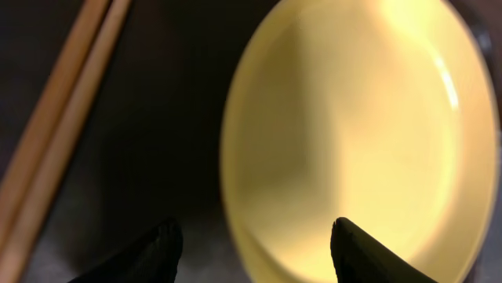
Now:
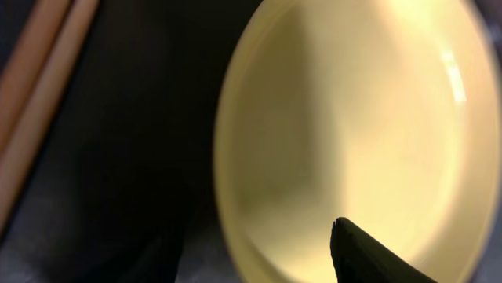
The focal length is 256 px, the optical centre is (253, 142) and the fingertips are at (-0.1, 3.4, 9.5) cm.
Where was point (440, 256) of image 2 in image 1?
[439, 257]
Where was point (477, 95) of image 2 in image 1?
[469, 100]
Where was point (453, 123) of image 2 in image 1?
[449, 125]
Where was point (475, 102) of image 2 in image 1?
[468, 107]
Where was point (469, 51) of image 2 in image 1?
[458, 58]
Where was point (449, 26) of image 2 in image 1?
[438, 35]
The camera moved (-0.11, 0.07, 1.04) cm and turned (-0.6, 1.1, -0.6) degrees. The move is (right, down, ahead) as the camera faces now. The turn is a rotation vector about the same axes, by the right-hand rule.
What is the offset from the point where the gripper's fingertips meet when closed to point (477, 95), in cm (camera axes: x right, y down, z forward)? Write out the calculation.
In image 1: (469, 100)
Lens distortion: small
With the camera's turn undone = (469, 100) rotated by (0.6, -1.1, 0.6) degrees = (462, 100)
Disparity in x = 462 − 477 = -15 px
Pixels from centre = 462 − 253 = 209 px
Depth = (focal length × move right − pixels from centre × move ahead) ÷ disparity = (256 × (-0.11) − 209 × 1.04) ÷ (-15) = (-28.16 − 217.36) ÷ (-15) = -245.52 ÷ (-15) = 16.4 cm
Right of the camera ≈ 14.6 cm
Down from the camera ≈ -3.0 cm
From the fingertips = (right, down, depth) − fingertips = (14.6, -3.0, 16.4) − (-0.1, 3.4, 9.5) = (14.7, -6.4, 6.9) cm
Would the fingertips close on that exact spot? no
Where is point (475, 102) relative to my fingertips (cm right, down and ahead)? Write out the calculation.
In image 1: (468, 107)
Lens distortion: small
With the camera's turn undone = (468, 107) rotated by (0.6, -1.1, 0.6) degrees = (460, 107)
Disparity in x = 460 − 475 = -15 px
Pixels from centre = 460 − 253 = 207 px
Depth = (focal length × move right − pixels from centre × move ahead) ÷ disparity = (256 × (-0.11) − 207 × 1.04) ÷ (-15) = (-28.16 − 215.28) ÷ (-15) = -243.44 ÷ (-15) = 16.2 cm
Right of the camera ≈ 14.3 cm
Down from the camera ≈ -2.5 cm
From the fingertips = (right, down, depth) − fingertips = (14.3, -2.5, 16.2) − (-0.1, 3.4, 9.5) = (14.4, -5.9, 6.7) cm
Would the fingertips close on that exact spot? no
